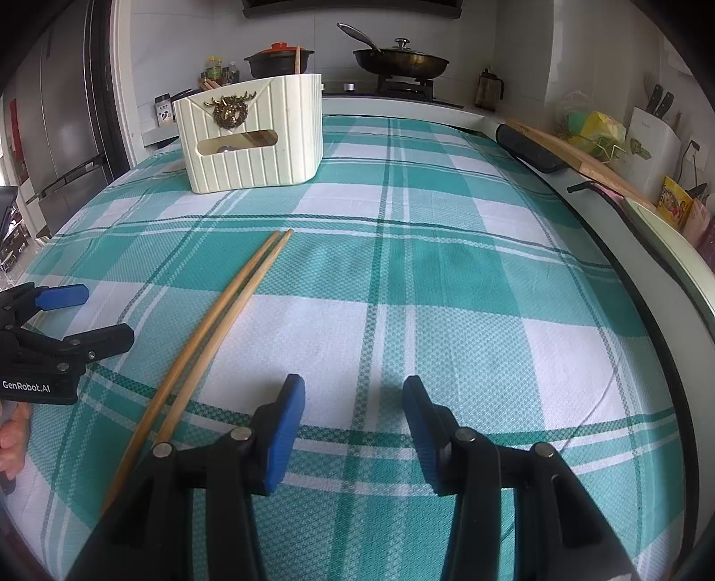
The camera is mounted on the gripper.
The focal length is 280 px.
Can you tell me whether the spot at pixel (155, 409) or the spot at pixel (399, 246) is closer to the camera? the spot at pixel (155, 409)
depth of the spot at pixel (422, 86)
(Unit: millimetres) 649 mm
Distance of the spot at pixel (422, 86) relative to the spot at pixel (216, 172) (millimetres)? 782 mm
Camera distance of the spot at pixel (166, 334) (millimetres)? 142 mm
